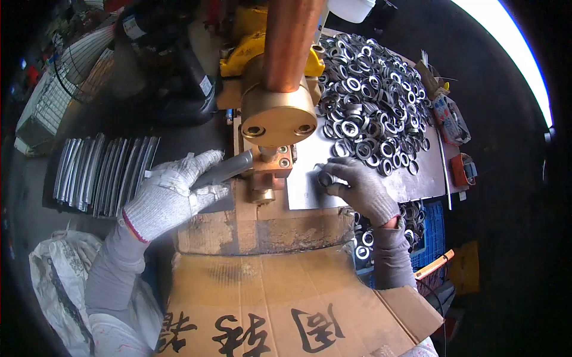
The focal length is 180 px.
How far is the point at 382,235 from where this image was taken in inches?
12.13

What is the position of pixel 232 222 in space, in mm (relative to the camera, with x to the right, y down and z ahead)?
(-105, 107, 403)

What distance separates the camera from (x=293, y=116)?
0.113m

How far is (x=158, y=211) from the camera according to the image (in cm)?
19.8

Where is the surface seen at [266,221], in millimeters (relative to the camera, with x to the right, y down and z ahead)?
(-27, 108, 418)

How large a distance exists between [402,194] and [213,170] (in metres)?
0.568

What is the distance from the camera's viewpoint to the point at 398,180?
0.516 meters

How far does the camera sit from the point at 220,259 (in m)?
0.377

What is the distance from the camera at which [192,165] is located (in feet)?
0.775

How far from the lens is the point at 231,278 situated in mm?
316

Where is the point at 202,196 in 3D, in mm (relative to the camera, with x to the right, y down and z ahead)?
(-108, 29, 246)

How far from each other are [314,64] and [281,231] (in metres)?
0.367

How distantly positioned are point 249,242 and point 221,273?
10.4 centimetres

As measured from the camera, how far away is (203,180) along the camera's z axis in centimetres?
27.1

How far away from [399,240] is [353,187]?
15.2 cm

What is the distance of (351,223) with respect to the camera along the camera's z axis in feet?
1.458
